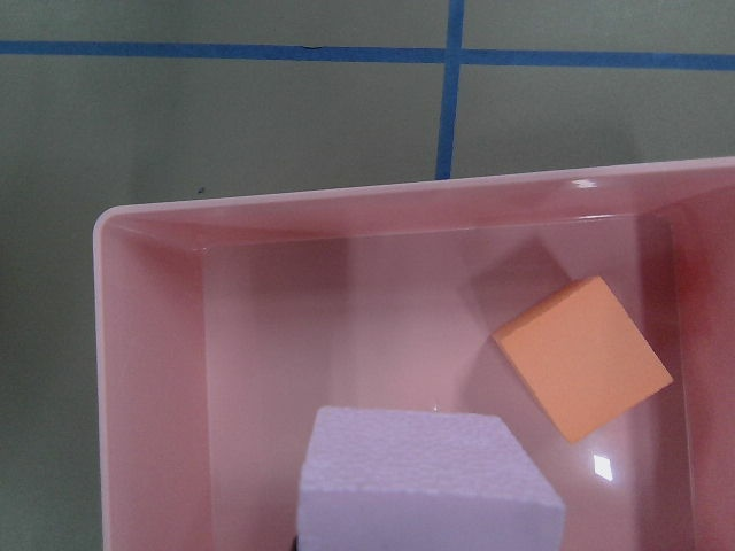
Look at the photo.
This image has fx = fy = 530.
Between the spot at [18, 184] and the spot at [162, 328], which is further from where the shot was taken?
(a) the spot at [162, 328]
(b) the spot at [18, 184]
b
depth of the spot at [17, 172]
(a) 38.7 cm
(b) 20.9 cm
a
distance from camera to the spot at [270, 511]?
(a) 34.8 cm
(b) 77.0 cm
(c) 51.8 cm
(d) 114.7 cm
a
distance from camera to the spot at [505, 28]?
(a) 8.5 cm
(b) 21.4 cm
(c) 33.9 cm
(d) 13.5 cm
c
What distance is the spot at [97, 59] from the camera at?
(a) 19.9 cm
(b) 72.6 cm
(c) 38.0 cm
c
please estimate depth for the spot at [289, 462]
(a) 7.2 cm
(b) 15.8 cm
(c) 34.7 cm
c
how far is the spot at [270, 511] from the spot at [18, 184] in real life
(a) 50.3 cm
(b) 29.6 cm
b
